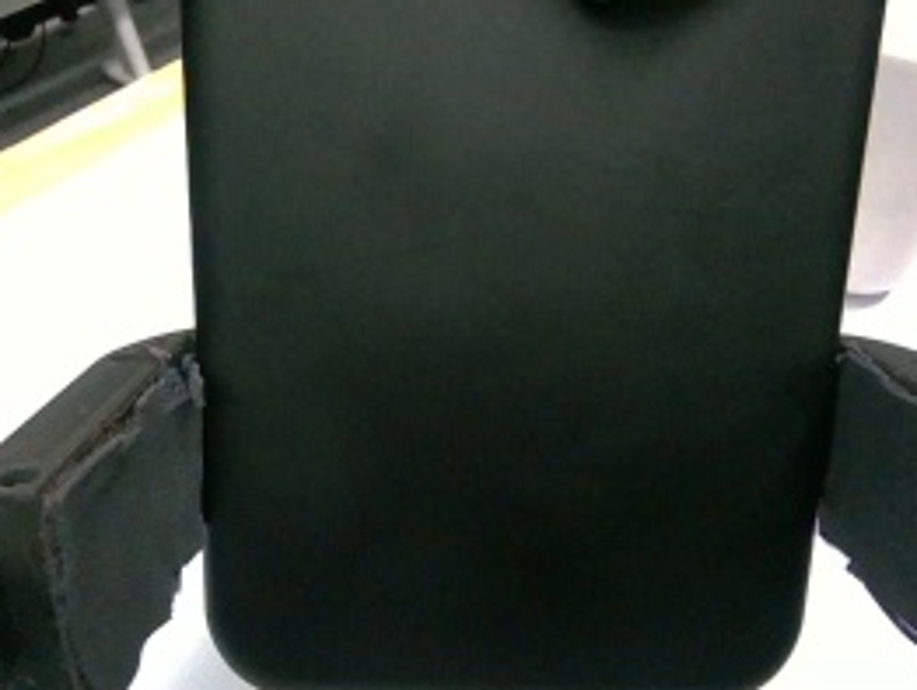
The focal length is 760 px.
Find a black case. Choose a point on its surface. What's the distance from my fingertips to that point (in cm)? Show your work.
Where the fingertips would meet: pixel (505, 401), depth ≈ 11.4 cm
Black case: pixel (526, 173), depth ≈ 8.7 cm
Forward = object depth - fingertip depth = 8.7 - 11.4 = -2.7 cm
Right of the fingertips ≈ 0.0 cm
Down from the fingertips ≈ -2.8 cm
Distance = √(forward² + right² + down²) = √((-2.7)² + 0.0² + (-2.8)²) = 3.9 cm
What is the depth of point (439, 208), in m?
0.087
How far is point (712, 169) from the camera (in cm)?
8.7
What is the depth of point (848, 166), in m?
0.086
